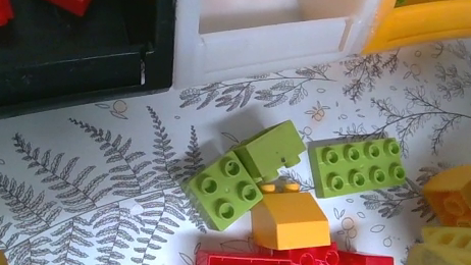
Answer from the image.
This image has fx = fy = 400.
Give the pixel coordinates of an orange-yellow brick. <288, 219>
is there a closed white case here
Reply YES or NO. NO
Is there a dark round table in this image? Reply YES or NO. NO
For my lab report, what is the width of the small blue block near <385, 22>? I'd need a view that shows the small blue block, and this one doesn't.
